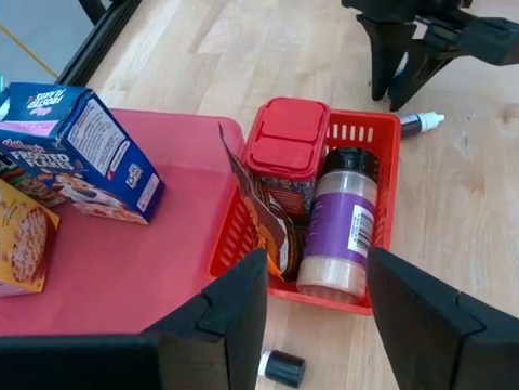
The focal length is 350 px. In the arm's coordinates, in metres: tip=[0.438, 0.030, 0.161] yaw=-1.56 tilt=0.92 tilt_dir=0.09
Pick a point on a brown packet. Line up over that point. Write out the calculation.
Brown packet: at (280, 237)
Spot straight below the gripper: (321, 350)
Gap right in the picture ≈ -0.019 m
Gap up in the picture ≈ 0.041 m
Picture right, in the arm's axes = (cos(yaw), sin(yaw)) = (cos(-1.56), sin(-1.56)) = (0.011, -1.000)
Picture up, in the arm's axes = (-sin(yaw), cos(yaw)) = (1.000, 0.011)
Move = gap right × picture right + gap up × picture up = -0.019 × (0.011, -1.000) + 0.041 × (1.000, 0.011) = (0.041, 0.019) m
Target = tip + move = (0.438, 0.030) + (0.041, 0.019) = (0.479, 0.049) m
Distance to move = √(0.041² + 0.019²) = 0.045 m
Already lined up (within 0.02 m)? 0.045 ≥ 0.02, so no
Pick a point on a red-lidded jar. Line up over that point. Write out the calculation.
Red-lidded jar: at (284, 147)
Spot straight below the gripper: (321, 350)
Gap right in the picture ≈ -0.016 m
Gap up in the picture ≈ 0.110 m
Picture right, in the arm's axes = (cos(yaw), sin(yaw)) = (cos(-1.56), sin(-1.56)) = (0.011, -1.000)
Picture up, in the arm's axes = (-sin(yaw), cos(yaw)) = (1.000, 0.011)
Move = gap right × picture right + gap up × picture up = -0.016 × (0.011, -1.000) + 0.110 × (1.000, 0.011) = (0.110, 0.017) m
Target = tip + move = (0.438, 0.030) + (0.110, 0.017) = (0.548, 0.047) m
Distance to move = √(0.110² + 0.017²) = 0.111 m
Already lined up (within 0.02 m)? 0.111 ≥ 0.02, so no
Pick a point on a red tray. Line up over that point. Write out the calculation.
Red tray: at (129, 269)
Spot straight below the gripper: (321, 350)
Gap right in the picture ≈ -0.158 m
Gap up in the picture ≈ 0.068 m
Picture right, in the arm's axes = (cos(yaw), sin(yaw)) = (cos(-1.56), sin(-1.56)) = (0.011, -1.000)
Picture up, in the arm's axes = (-sin(yaw), cos(yaw)) = (1.000, 0.011)
Move = gap right × picture right + gap up × picture up = -0.158 × (0.011, -1.000) + 0.068 × (1.000, 0.011) = (0.066, 0.159) m
Target = tip + move = (0.438, 0.030) + (0.066, 0.159) = (0.504, 0.189) m
Distance to move = √(0.066² + 0.159²) = 0.172 m
Already lined up (within 0.02 m)? 0.172 ≥ 0.02, so no
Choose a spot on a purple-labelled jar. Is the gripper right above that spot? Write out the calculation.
Purple-labelled jar: at (342, 216)
Spot straight below the gripper: (321, 350)
Gap right in the picture ≈ 0.020 m
Gap up in the picture ≈ 0.078 m
Picture right, in the arm's axes = (cos(yaw), sin(yaw)) = (cos(-1.56), sin(-1.56)) = (0.011, -1.000)
Picture up, in the arm's axes = (-sin(yaw), cos(yaw)) = (1.000, 0.011)
Move = gap right × picture right + gap up × picture up = 0.020 × (0.011, -1.000) + 0.078 × (1.000, 0.011) = (0.078, -0.019) m
Target = tip + move = (0.438, 0.030) + (0.078, -0.019) = (0.516, 0.011) m
Distance to move = √(0.078² + (-0.019)²) = 0.080 m
Lined up (within 0.02 m)? 0.080 ≥ 0.02, so no
